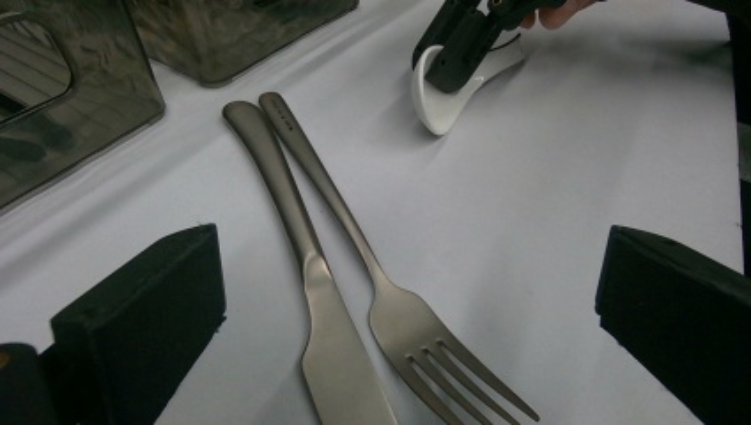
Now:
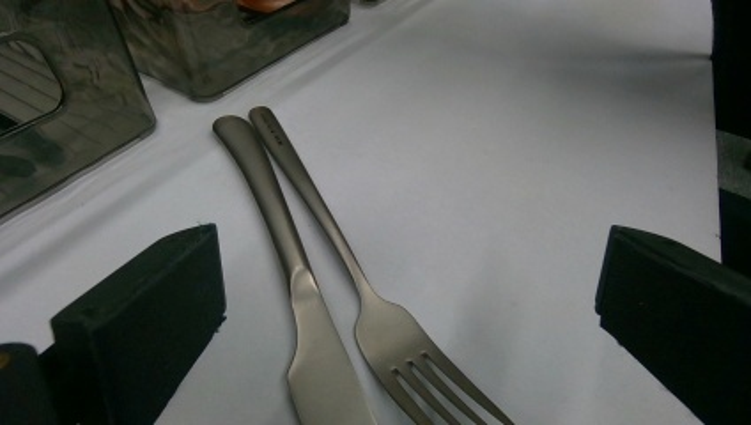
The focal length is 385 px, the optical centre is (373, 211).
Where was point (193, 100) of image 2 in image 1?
[203, 85]
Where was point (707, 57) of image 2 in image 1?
[725, 44]
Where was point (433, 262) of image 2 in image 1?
[446, 250]
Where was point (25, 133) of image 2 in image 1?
[33, 117]
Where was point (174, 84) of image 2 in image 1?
[183, 69]
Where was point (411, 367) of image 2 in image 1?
[427, 354]
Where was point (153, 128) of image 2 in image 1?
[162, 113]
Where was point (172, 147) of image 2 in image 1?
[182, 133]
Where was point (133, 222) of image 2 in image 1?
[144, 207]
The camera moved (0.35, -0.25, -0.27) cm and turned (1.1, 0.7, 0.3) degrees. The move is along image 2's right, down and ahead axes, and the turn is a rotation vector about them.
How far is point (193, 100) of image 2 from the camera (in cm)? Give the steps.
Match in image 1: (203, 85)
Lens distortion: small
Without the rotation = (203, 85) rotated by (-1.1, -0.7, -0.3) degrees = (198, 93)
Parallax in y = 93 − 100 = -7 px, too small to triangulate
Depth ≈ 21.5 cm
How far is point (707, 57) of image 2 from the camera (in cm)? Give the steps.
Match in image 1: (725, 44)
Lens distortion: small
Without the rotation = (725, 44) rotated by (-1.1, -0.7, -0.3) degrees = (713, 53)
Parallax in x = 713 − 707 = 6 px, too small to triangulate
Depth ≈ 31.5 cm
